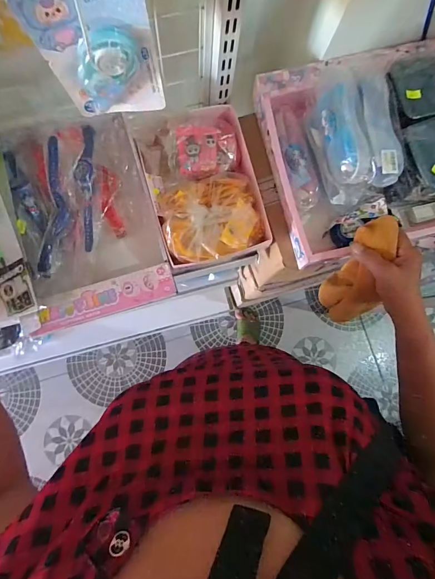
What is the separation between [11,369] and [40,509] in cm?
110.5

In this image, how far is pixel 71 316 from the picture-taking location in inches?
18.71

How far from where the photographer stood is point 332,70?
1.580 feet

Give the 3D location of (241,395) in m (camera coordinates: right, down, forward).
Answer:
(0.020, 0.091, 0.272)

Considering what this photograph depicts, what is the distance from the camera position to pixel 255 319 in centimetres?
129.2

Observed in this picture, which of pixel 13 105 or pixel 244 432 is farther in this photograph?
pixel 13 105

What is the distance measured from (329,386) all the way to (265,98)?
1.465 ft

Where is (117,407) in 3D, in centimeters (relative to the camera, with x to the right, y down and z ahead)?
(-8.8, 10.3, 27.9)

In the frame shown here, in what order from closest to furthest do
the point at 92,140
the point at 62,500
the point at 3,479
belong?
the point at 62,500 < the point at 3,479 < the point at 92,140

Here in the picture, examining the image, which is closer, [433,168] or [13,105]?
[433,168]

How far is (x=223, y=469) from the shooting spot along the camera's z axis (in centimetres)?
22.2

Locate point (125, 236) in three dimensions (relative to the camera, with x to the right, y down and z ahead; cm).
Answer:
(-15.5, -8.9, 53.9)

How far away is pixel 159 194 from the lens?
51.3 centimetres

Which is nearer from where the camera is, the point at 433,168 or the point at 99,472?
the point at 99,472

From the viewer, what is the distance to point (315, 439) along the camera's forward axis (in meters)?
0.232

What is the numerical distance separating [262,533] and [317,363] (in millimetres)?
1195

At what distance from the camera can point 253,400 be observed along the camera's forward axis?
26.7 centimetres

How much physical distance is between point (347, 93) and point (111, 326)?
3.475 ft

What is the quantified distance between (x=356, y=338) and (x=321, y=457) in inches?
46.54

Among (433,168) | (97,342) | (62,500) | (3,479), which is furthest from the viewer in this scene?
(97,342)

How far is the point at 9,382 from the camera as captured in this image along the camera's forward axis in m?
1.207

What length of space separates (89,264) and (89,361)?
83.6 centimetres

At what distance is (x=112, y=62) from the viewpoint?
0.289 m
